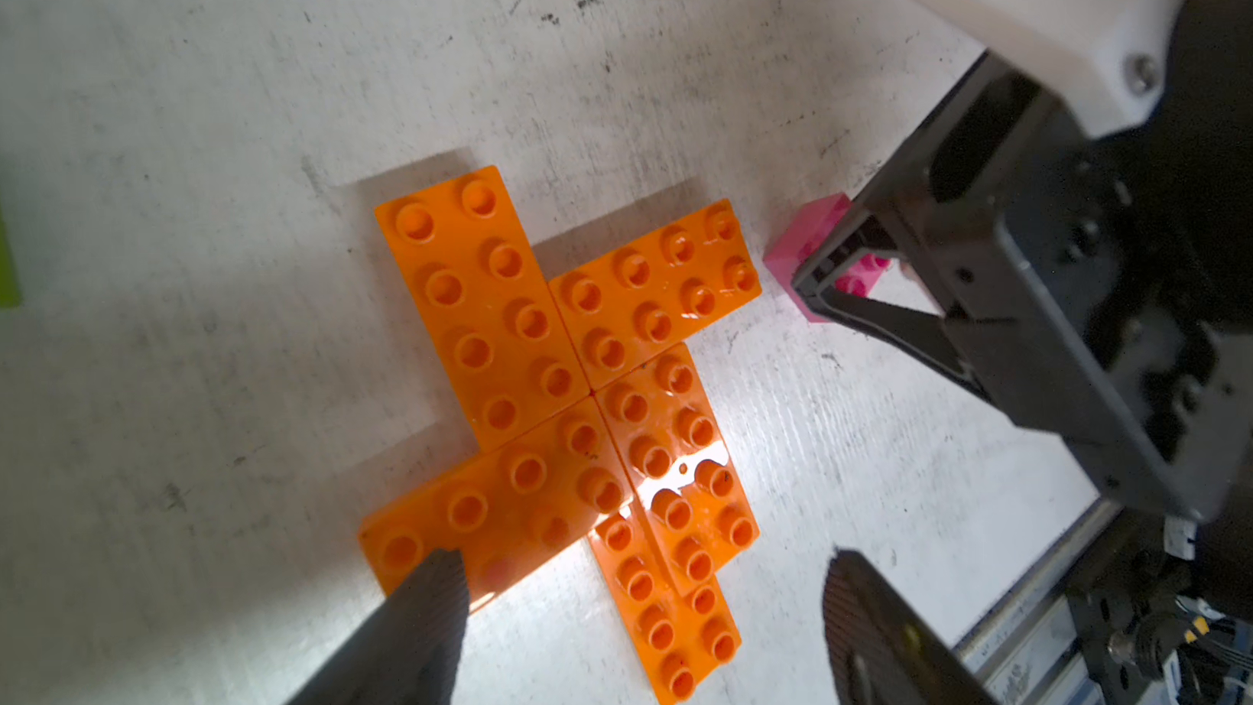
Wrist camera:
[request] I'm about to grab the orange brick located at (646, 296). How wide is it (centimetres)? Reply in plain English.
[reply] The width across the orange brick located at (646, 296) works out to 3.1 centimetres.
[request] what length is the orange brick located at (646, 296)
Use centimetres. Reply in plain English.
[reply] The true length of the orange brick located at (646, 296), not its pixel size, is 6.0 centimetres.
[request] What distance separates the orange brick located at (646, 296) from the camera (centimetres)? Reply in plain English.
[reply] Seen from the camera, the orange brick located at (646, 296) lies at a depth of 14.8 centimetres.
